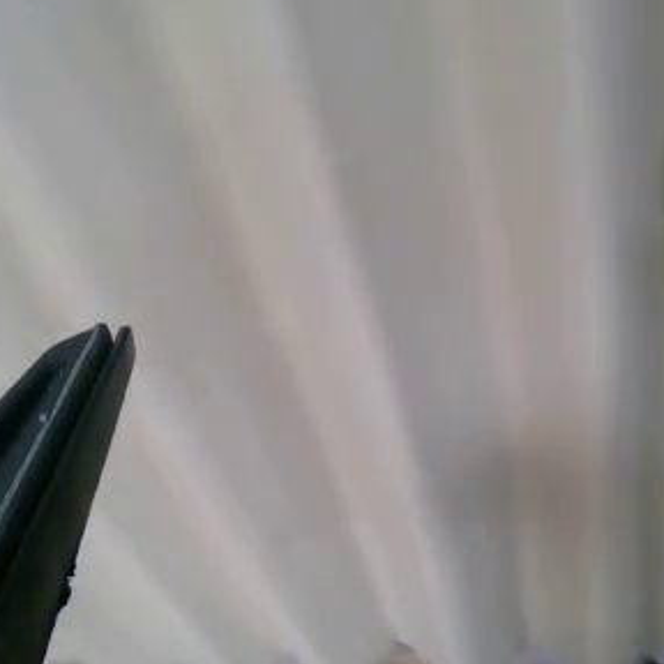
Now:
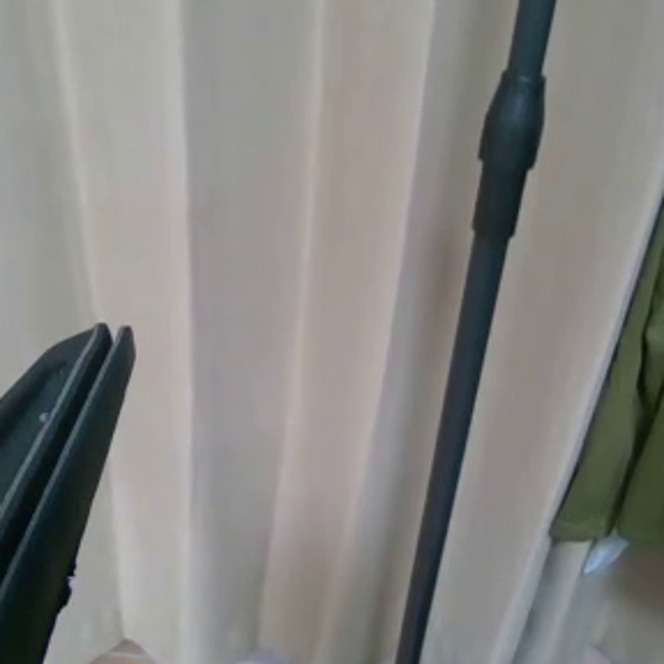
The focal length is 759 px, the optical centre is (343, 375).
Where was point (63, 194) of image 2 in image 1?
[243, 279]
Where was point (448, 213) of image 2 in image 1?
[649, 211]
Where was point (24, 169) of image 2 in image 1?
[202, 268]
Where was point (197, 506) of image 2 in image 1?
[435, 540]
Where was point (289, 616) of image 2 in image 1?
[552, 618]
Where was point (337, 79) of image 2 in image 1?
[490, 98]
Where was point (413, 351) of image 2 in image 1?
[636, 360]
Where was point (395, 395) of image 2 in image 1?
[624, 408]
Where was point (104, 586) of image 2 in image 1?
[367, 606]
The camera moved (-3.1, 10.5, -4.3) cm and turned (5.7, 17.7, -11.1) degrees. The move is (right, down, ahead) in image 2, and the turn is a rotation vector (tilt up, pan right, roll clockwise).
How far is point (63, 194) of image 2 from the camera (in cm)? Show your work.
Same point in image 1: (243, 279)
Lens distortion: small
With the camera's turn undone = (243, 279) rotated by (-5.7, -17.7, 11.1) degrees = (5, 307)
Disparity in y = 307 - 194 = 113 px
Pixels from centre = 307 - 375 = -68 px
Depth = (focal length * move down - pixels from centre * move ahead) / disparity = (759 * 10.5 - (-68) * (-4.3)) / 113 = (7969.5 - 292.4) / 113 = 7677.1 / 113 = 67.9 cm
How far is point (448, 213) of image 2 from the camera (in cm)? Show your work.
Same point in image 1: (649, 211)
Lens distortion: small
With the camera's turn undone = (649, 211) rotated by (-5.7, -17.7, 11.1) degrees = (415, 333)
Disparity in y = 333 - 213 = 120 px
Pixels from centre = 333 - 375 = -42 px
Depth = (focal length * move down - pixels from centre * move ahead) / disparity = (759 * 10.5 - (-42) * (-4.3)) / 120 = (7969.5 - 180.6) / 120 = 7788.9 / 120 = 64.9 cm
